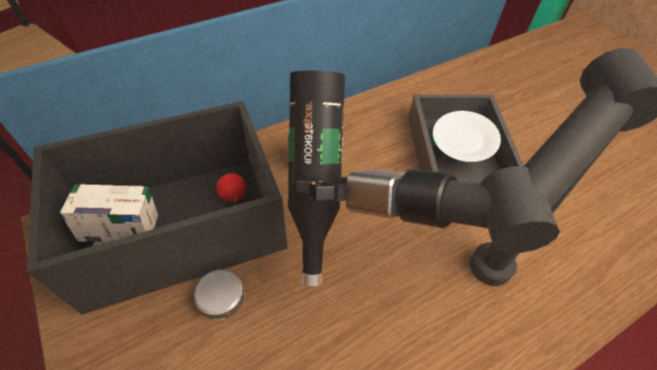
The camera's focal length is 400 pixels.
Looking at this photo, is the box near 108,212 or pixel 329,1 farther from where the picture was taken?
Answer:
Pixel 329,1.
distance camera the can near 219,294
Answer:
Roughly 69.4 centimetres.
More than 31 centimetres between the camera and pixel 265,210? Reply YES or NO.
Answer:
YES.
